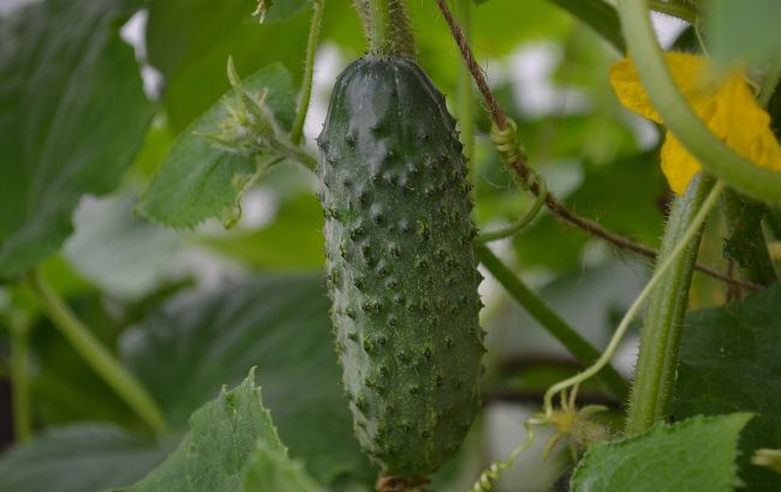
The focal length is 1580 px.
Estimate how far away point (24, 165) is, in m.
0.665
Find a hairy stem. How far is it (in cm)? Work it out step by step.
Location: (667, 313)
Edge pixels: (641, 431), (696, 179)
Size in pixels = sqrt((696 - 641)^2 + (431 - 179)^2) = 258 px
Real size: about 6.7 cm
Distance from the camera = focal length * real size / size in pixels = 1580 * 6.7 / 258 = 41.0 cm
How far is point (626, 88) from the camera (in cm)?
39.0
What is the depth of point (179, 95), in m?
0.639
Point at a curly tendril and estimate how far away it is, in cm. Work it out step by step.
Location: (525, 184)
Edge pixels: (512, 120), (517, 233)
Size in pixels = sqrt((517 - 512)^2 + (233 - 120)^2) = 113 px
Real size: about 3.1 cm
Distance from the camera = focal length * real size / size in pixels = 1580 * 3.1 / 113 = 43.3 cm
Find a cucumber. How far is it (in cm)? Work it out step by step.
Location: (400, 265)
Edge pixels: (382, 60), (422, 474)
Size in pixels = sqrt((422 - 382)^2 + (474 - 60)^2) = 416 px
Real size: about 10.8 cm
Distance from the camera = focal length * real size / size in pixels = 1580 * 10.8 / 416 = 41.0 cm
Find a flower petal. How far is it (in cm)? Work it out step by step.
Location: (681, 76)
Edge pixels: (613, 89), (709, 79)
Size in pixels = sqrt((709 - 613)^2 + (89 - 79)^2) = 97 px
Real size: about 2.3 cm
Distance from the camera = focal length * real size / size in pixels = 1580 * 2.3 / 97 = 37.5 cm
